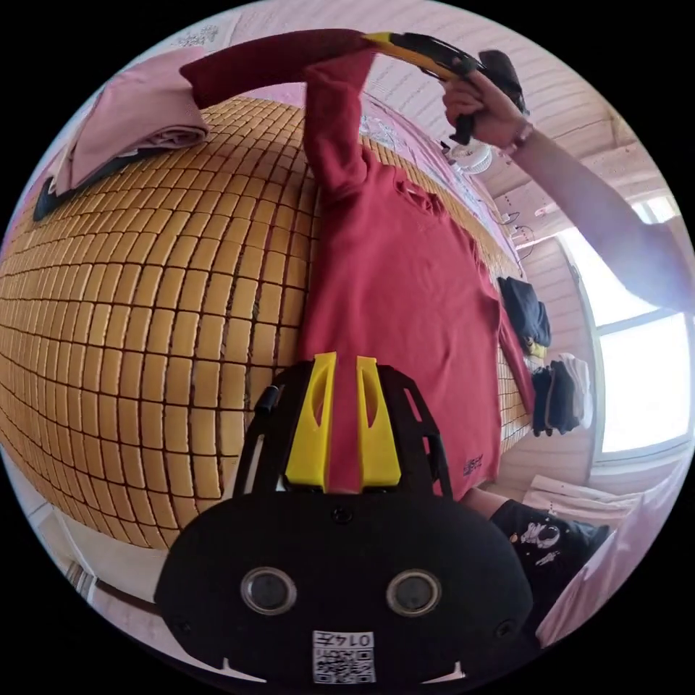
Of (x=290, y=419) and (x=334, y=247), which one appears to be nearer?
(x=290, y=419)

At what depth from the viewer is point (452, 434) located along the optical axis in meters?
0.277

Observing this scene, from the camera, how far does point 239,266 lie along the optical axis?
0.552 feet

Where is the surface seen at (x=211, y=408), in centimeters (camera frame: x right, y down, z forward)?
(-11.3, 4.4, 14.1)

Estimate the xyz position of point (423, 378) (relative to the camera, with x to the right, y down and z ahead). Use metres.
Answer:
(0.098, 0.032, 0.260)

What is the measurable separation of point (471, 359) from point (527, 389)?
1.412 ft

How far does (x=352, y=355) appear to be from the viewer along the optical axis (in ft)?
0.676

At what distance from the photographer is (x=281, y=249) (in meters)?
0.195

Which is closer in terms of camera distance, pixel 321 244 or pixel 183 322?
pixel 183 322

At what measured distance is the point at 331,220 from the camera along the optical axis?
0.749 ft

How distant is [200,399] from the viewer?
0.451 ft

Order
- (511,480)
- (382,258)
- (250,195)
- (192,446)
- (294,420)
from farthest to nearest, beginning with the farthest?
(511,480) > (382,258) > (250,195) > (192,446) > (294,420)

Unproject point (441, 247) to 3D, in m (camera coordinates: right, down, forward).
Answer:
(0.187, -0.220, 0.364)

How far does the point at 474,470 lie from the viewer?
30.6 centimetres

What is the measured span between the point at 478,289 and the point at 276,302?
44.8 centimetres

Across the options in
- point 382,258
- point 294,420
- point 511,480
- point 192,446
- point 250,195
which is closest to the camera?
point 294,420

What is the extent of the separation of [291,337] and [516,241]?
195.8 cm

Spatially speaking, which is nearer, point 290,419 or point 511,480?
point 290,419

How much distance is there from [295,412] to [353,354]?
130 mm

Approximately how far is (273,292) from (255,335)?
0.046 metres

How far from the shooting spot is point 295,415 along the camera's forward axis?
0.265 feet

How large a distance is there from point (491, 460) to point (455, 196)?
83.5 centimetres

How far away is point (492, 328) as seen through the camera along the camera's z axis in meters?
0.404
